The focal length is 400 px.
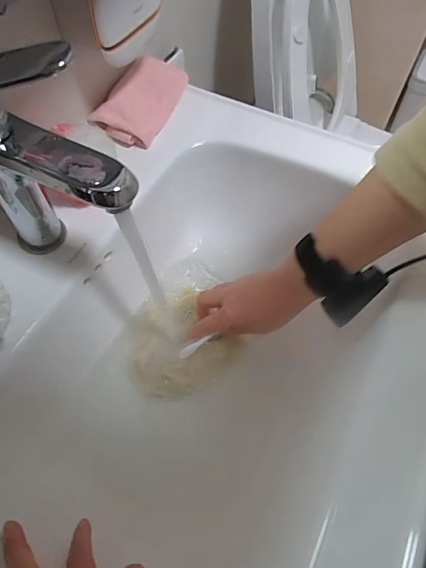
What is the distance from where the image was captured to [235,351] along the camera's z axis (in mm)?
470

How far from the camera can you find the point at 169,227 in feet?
1.724

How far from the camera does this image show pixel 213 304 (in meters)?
0.445

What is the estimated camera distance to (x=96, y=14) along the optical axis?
38.0 cm

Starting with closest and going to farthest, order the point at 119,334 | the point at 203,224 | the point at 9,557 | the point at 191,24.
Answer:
the point at 9,557
the point at 119,334
the point at 203,224
the point at 191,24

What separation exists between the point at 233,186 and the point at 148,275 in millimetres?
198

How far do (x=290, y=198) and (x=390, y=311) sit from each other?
196 mm

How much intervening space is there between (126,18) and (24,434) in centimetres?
42.6

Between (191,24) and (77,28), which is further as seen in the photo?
(191,24)

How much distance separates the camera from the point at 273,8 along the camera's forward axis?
67.6 centimetres

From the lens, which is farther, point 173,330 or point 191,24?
point 191,24

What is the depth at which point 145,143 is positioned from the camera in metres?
0.489

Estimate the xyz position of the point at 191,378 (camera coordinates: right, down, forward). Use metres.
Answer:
(-0.025, 0.108, 0.458)

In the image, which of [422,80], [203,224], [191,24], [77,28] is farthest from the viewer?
[422,80]

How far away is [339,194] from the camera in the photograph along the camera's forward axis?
1.649 feet

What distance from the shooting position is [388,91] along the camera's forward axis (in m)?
1.111

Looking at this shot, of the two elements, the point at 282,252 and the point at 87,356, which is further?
the point at 282,252

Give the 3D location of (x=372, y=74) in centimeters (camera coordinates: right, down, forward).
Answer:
(44.2, -58.2, 110.4)

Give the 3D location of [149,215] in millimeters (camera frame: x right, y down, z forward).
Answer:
(-82, -88, 514)

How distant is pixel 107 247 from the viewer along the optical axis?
42.9 cm

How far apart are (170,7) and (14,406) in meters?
0.748

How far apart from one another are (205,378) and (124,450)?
11.6 centimetres

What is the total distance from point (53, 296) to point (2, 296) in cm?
4.6
